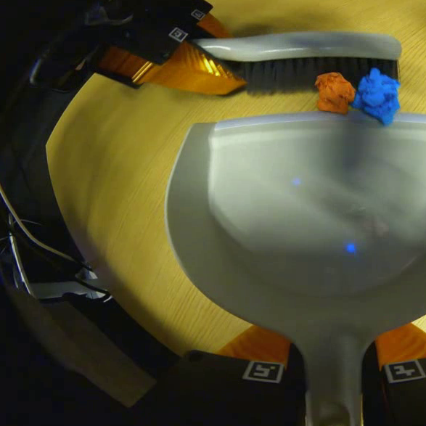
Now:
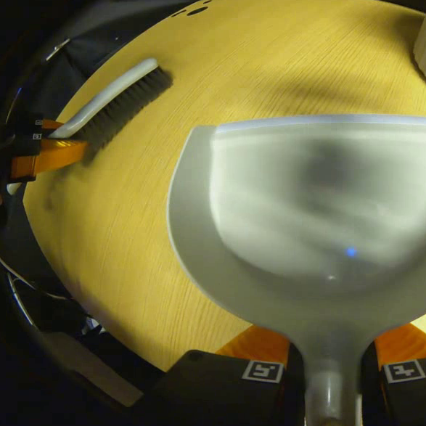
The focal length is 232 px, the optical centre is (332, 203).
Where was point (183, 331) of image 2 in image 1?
[191, 309]
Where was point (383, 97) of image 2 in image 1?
out of view
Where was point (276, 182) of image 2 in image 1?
[321, 179]
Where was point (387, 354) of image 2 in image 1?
on the gripper
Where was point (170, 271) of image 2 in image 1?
hidden
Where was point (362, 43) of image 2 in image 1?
out of view
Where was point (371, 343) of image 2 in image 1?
on the gripper
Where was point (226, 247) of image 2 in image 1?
[255, 237]
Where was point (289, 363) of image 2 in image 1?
on the gripper
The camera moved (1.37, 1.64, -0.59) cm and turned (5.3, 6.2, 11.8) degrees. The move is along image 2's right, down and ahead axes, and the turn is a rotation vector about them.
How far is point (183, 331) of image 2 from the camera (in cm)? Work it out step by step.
Match in image 1: (191, 309)
Lens distortion: too large to triangulate
Depth ~ 13.4 cm
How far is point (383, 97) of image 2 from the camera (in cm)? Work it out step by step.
Match in image 1: out of view, so can't triangulate
Depth ~ 19.0 cm
